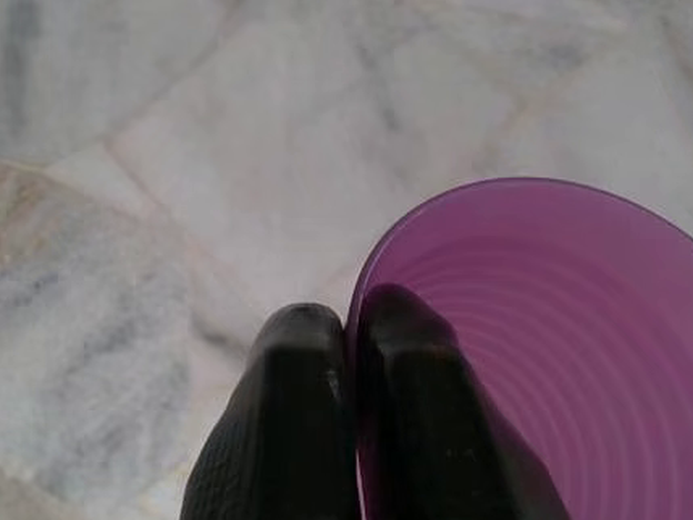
How far does the purple cup near (x=582, y=396) sit from the surface at (x=362, y=0)?
a) 80 cm b) 40 cm
Answer:
a)
Depth to the purple cup near (x=582, y=396), please.
a) 14 cm b) 22 cm
Answer:
a)
Please report the distance between the lens and the surface at (x=667, y=128).
a) 56 cm b) 79 cm
Answer:
b)
Which is closer to the camera if you compare the surface at (x=201, y=197) and the surface at (x=517, y=275)?
a) the surface at (x=517, y=275) b) the surface at (x=201, y=197)
Answer:
a)
Could you estimate how much farther the surface at (x=362, y=0) is from the camera than the surface at (x=637, y=446)?
a) 72 cm b) 38 cm
Answer:
a)
